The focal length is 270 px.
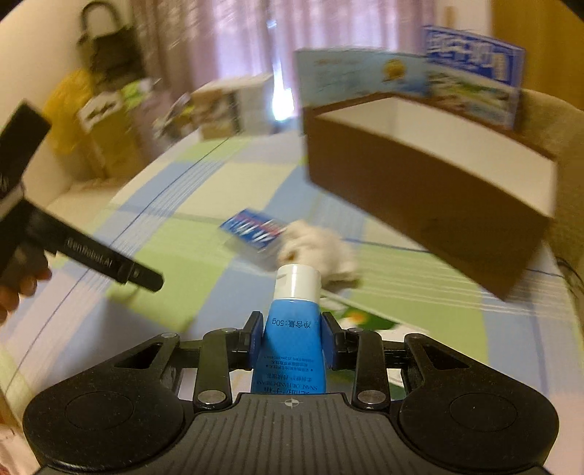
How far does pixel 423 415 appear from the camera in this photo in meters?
0.047

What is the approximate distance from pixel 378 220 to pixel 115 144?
1.233 metres

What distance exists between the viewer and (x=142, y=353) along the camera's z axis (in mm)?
75

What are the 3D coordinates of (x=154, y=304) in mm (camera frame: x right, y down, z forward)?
(-156, 59, 277)

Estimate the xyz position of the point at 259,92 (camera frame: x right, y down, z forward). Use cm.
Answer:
(-7.1, -34.8, 52.2)

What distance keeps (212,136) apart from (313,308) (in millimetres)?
602

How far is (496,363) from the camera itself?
189 millimetres

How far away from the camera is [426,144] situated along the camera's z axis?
458 mm

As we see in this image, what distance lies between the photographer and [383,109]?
1.491 feet

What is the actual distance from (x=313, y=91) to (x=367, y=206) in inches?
12.38

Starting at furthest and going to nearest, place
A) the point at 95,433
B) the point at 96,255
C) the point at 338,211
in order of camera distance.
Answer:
1. the point at 338,211
2. the point at 96,255
3. the point at 95,433

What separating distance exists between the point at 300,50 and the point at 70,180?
161.5 cm

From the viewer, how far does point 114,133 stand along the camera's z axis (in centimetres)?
96.9

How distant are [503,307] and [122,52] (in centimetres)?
225.6

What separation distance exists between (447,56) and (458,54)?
2.9 centimetres

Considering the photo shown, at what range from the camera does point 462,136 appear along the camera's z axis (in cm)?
38.4

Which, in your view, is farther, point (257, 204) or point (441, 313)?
point (257, 204)

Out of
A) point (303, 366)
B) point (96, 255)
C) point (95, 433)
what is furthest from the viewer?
point (96, 255)

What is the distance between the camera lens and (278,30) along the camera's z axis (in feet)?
3.629

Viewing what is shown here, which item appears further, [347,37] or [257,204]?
[347,37]

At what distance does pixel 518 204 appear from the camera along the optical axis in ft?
0.585

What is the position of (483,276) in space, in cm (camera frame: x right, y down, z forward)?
(21.2, 2.7, 24.8)

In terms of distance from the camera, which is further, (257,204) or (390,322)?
(257,204)
